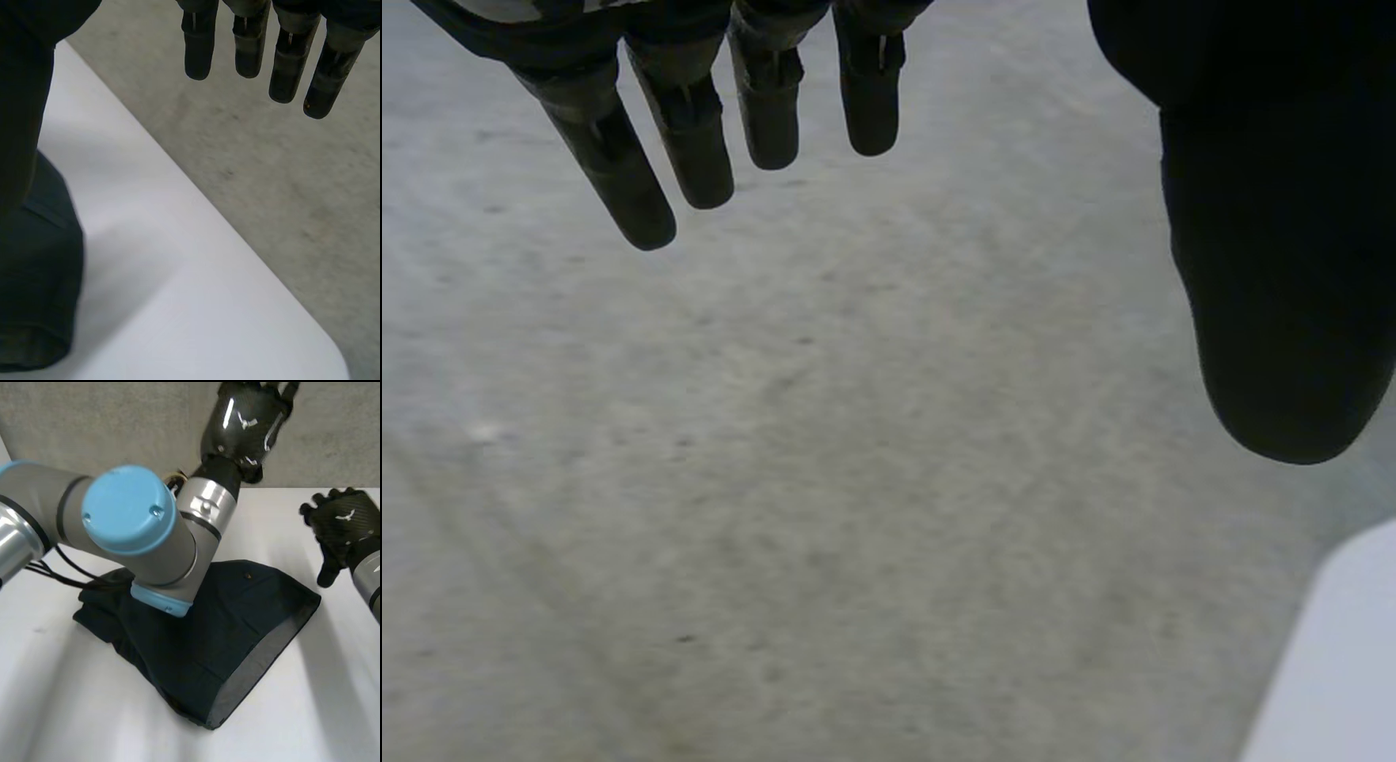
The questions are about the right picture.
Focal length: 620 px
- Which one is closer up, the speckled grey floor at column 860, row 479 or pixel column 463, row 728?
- pixel column 463, row 728
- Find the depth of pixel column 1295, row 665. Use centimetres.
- about 60.5 centimetres
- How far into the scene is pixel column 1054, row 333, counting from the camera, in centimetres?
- about 81.7 centimetres
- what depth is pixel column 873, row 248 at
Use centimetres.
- about 82.6 centimetres
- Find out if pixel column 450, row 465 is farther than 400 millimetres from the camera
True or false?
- true
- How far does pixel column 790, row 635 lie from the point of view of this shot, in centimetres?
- about 53.9 centimetres
